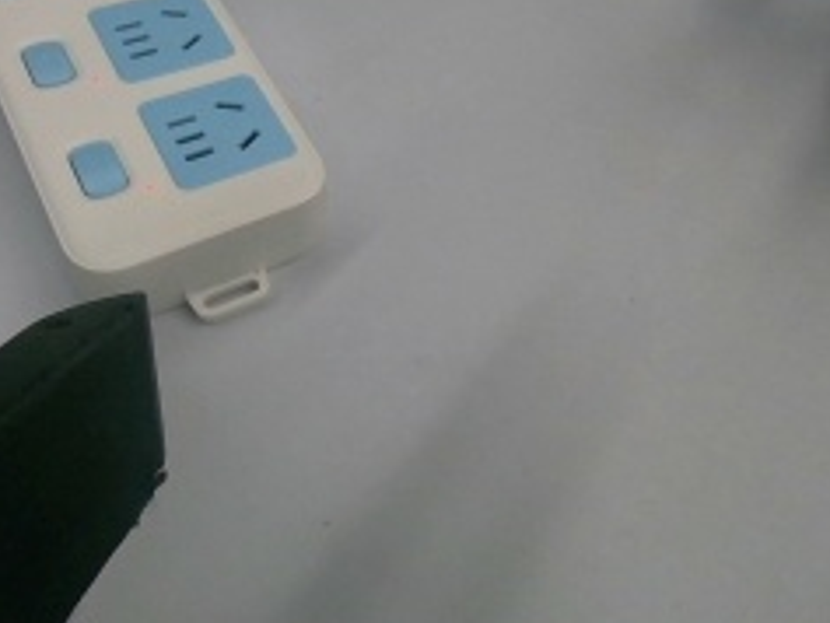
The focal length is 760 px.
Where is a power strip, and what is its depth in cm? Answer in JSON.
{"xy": [169, 155], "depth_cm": 20.7}
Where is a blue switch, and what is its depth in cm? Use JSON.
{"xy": [99, 166], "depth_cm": 20.2}
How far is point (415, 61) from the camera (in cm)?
28.3
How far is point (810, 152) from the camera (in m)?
0.29
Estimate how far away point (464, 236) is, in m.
0.24
